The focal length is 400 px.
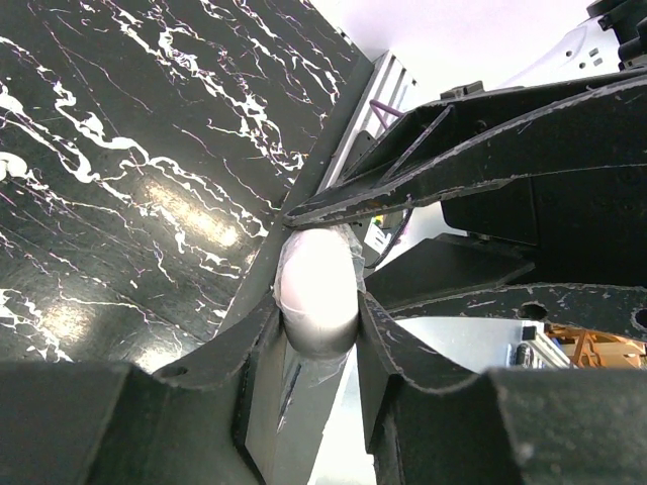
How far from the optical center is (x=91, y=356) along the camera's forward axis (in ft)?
1.047

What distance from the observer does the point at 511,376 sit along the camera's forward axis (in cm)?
3.4

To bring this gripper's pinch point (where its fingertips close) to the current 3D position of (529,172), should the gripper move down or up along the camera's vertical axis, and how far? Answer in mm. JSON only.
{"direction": "up", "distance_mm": 41}

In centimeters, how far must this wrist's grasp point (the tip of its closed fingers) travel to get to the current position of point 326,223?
2.9

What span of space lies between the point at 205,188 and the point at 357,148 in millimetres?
243

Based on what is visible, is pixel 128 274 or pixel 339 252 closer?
pixel 339 252

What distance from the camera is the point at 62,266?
0.321 meters

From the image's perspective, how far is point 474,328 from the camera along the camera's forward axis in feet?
2.205

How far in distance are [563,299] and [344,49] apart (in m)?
0.601

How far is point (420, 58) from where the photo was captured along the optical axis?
27.68 inches

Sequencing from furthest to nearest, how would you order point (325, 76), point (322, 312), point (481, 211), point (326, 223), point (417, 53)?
1. point (417, 53)
2. point (325, 76)
3. point (481, 211)
4. point (326, 223)
5. point (322, 312)

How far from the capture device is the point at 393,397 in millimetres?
63

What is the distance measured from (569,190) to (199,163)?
368mm

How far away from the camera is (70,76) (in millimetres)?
360

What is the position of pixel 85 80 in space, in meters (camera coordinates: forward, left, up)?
(0.368, 0.226, 0.157)

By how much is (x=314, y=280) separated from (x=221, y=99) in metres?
0.402

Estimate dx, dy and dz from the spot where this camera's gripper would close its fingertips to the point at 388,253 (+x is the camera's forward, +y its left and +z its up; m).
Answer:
(0.408, -0.092, 0.010)

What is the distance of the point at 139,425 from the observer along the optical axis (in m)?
0.035

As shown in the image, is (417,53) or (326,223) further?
(417,53)

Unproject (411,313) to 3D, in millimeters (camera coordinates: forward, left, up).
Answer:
(150, -33, -26)

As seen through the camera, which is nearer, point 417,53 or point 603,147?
point 603,147

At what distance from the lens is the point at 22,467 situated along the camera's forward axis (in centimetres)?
2.9

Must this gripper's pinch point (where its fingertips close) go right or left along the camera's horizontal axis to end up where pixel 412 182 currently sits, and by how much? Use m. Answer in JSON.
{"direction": "right", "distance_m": 0.031}

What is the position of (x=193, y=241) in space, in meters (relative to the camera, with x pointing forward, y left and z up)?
(0.396, 0.132, 0.004)

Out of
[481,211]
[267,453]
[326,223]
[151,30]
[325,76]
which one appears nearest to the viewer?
[267,453]

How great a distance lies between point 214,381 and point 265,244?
1.277ft

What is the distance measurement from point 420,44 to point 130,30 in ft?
1.565
